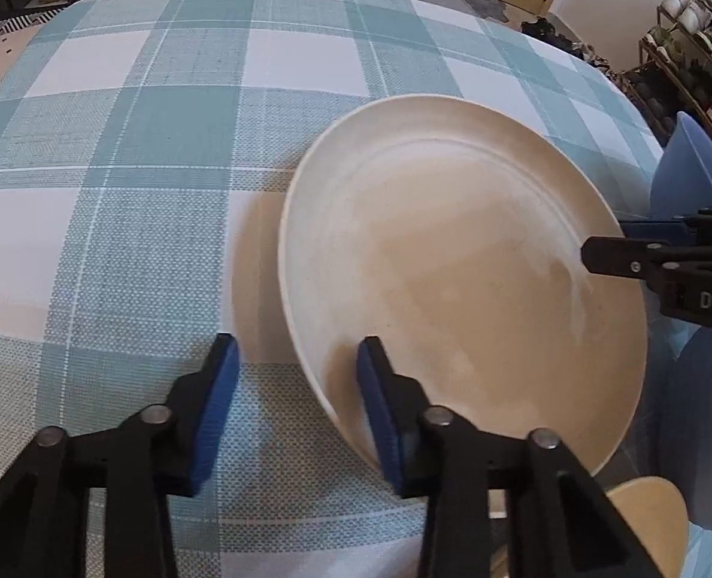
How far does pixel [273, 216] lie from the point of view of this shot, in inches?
I'd estimate 6.9 in.
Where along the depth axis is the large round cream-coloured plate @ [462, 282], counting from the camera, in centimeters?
The large round cream-coloured plate @ [462, 282] sits about 18.5 cm away.
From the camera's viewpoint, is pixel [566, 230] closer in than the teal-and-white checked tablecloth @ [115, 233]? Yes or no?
no
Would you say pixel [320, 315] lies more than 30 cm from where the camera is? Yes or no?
no
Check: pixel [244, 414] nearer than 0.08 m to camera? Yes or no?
no
